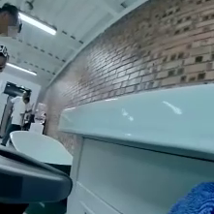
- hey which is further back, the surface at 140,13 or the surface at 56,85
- The surface at 56,85, it's more distant.
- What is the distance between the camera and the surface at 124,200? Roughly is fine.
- Roughly 172 mm from the viewpoint.
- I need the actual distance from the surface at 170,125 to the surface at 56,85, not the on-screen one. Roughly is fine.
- They're about 4791 mm apart.
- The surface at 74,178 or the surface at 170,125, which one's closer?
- Going with the surface at 170,125.
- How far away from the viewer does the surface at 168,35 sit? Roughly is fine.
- Looks like 1035 mm.
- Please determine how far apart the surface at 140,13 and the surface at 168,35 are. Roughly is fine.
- I'd say 819 mm.
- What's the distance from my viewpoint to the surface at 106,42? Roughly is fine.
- I'd say 2174 mm.
